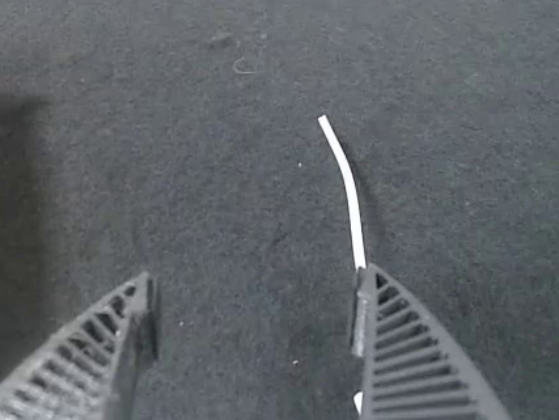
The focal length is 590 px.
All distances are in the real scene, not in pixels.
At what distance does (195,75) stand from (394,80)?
3.44 inches

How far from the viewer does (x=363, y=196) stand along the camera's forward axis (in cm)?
22.7

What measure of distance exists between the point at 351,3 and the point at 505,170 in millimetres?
116

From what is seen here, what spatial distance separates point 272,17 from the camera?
290mm

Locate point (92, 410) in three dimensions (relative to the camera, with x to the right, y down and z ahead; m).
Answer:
(-0.029, 0.031, 0.090)

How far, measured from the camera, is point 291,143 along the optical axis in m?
0.243

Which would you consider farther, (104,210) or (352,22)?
(352,22)

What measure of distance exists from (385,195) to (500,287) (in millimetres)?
50

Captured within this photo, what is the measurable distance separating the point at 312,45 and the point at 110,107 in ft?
0.317

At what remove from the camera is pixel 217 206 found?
0.740ft

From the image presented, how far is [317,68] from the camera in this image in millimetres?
269

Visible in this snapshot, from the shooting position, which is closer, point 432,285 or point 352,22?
point 432,285

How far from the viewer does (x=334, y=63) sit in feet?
0.886

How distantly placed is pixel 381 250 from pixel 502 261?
0.039m

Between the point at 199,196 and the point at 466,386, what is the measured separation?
0.148m

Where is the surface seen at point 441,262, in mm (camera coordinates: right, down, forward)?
(55, 18, 211)

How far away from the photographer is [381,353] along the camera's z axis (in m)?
0.105

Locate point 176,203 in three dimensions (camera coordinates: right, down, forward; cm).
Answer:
(-4.0, -0.3, 22.7)

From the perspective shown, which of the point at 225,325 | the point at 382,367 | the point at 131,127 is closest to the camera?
the point at 382,367

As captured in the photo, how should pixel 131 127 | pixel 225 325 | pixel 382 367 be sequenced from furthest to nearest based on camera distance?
1. pixel 131 127
2. pixel 225 325
3. pixel 382 367

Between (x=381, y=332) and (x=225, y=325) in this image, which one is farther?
(x=225, y=325)

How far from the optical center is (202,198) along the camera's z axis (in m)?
0.228

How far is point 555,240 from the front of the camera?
21.6cm
